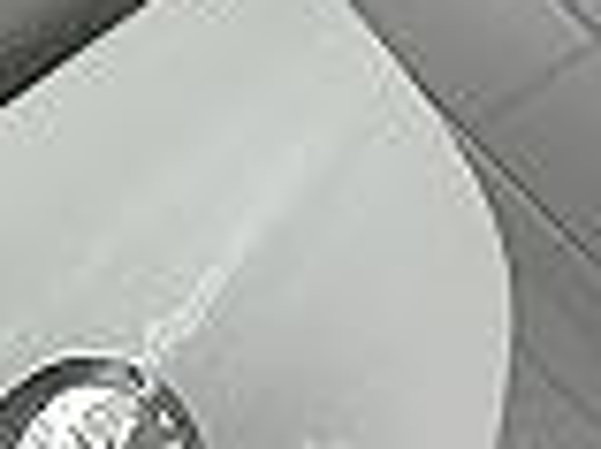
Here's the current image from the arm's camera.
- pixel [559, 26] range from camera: 31.3 centimeters.
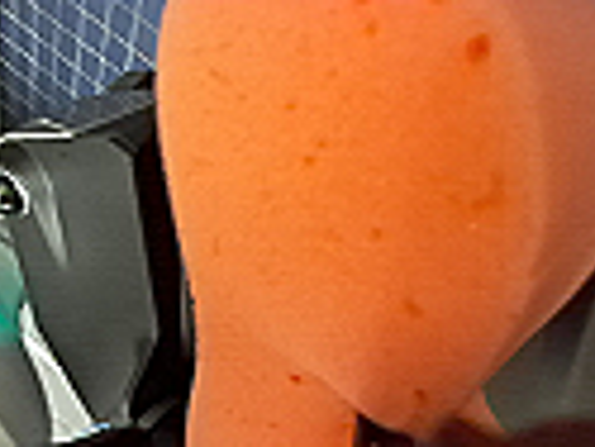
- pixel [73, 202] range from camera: 41.6 centimeters.
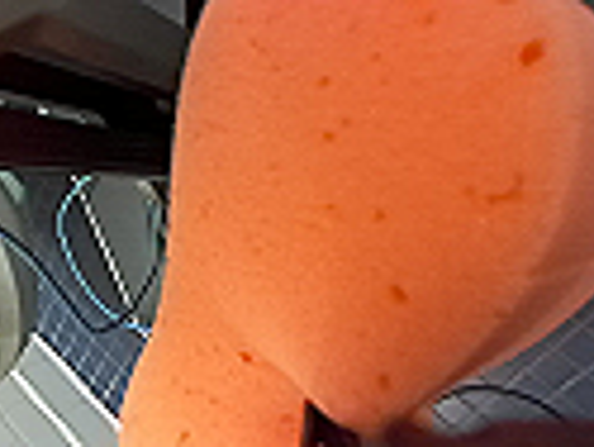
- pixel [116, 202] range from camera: 49.1 centimeters.
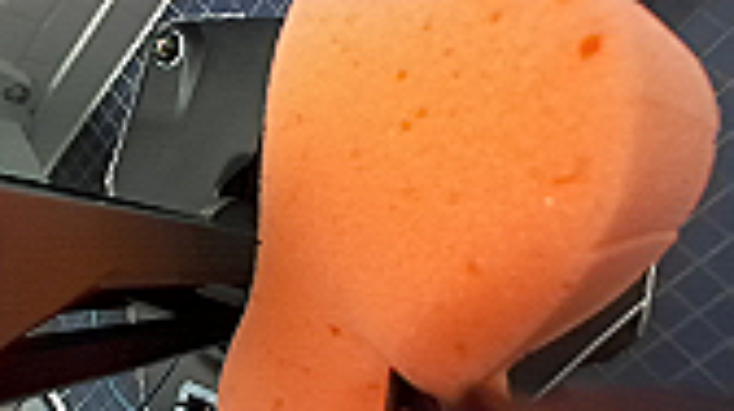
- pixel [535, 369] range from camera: 34.9 centimeters.
